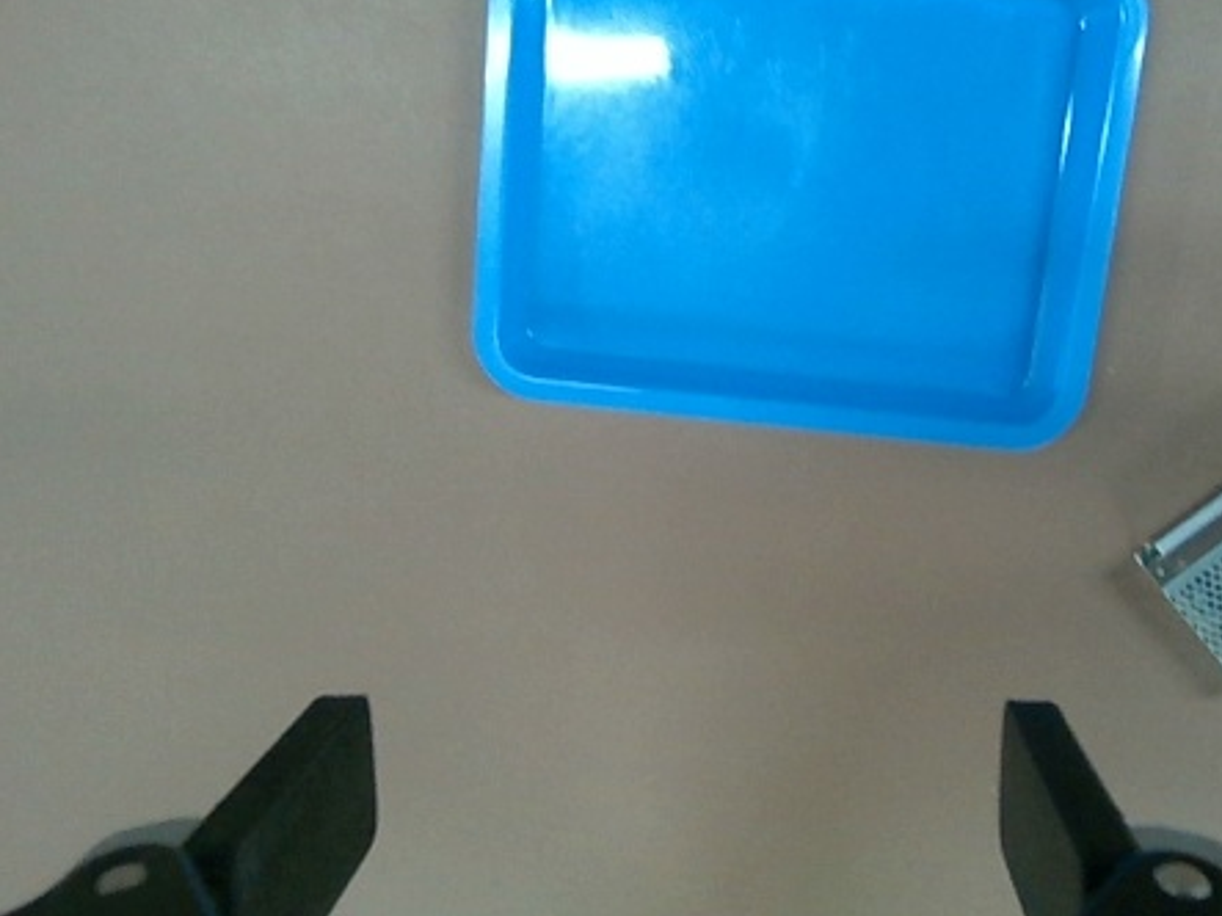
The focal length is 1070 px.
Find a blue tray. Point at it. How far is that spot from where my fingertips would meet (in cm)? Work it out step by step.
Where the fingertips would meet: pixel (686, 761), depth ≈ 16.4 cm
Blue tray: pixel (804, 153), depth ≈ 58.0 cm
Forward = object depth - fingertip depth = 58.0 - 16.4 = 41.6 cm
Right of the fingertips ≈ 3.8 cm
Down from the fingertips ≈ -17.2 cm
Distance = √(forward² + right² + down²) = √(41.6² + 3.8² + (-17.2)²) = 45.2 cm
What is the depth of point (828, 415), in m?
0.582
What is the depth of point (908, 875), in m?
0.675
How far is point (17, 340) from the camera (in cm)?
60.2
